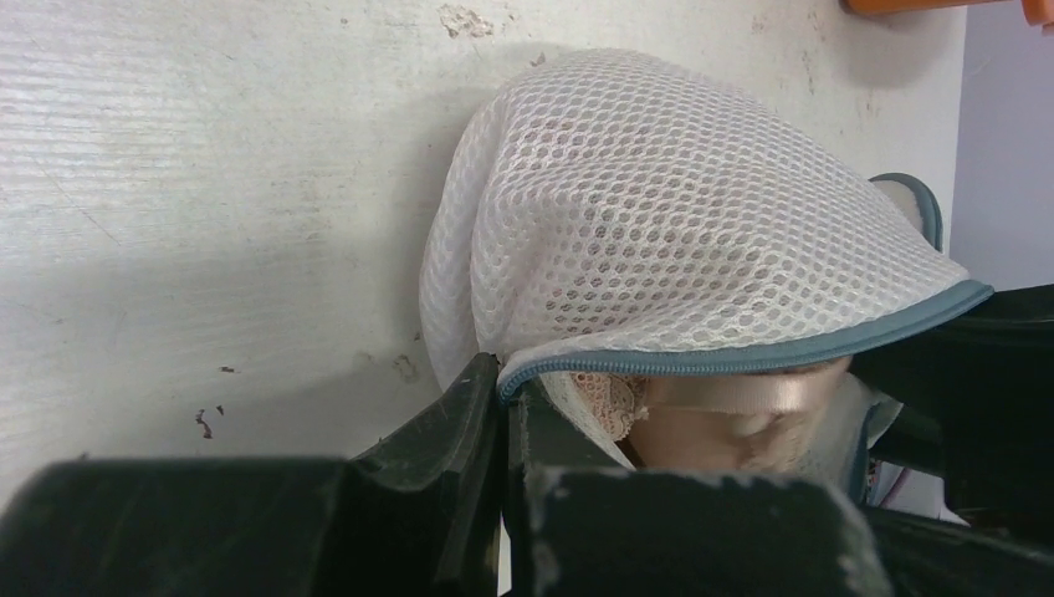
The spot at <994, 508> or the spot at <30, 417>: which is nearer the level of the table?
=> The spot at <30, 417>
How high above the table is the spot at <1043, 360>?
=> 14.4 cm
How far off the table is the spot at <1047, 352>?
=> 14.5 cm
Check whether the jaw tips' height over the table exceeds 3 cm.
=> Yes
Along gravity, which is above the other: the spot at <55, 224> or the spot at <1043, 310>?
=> The spot at <1043, 310>
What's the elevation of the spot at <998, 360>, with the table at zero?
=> 13.5 cm
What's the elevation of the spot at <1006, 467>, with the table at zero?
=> 13.8 cm
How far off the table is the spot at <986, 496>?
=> 13.5 cm
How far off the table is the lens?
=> 16.8 cm
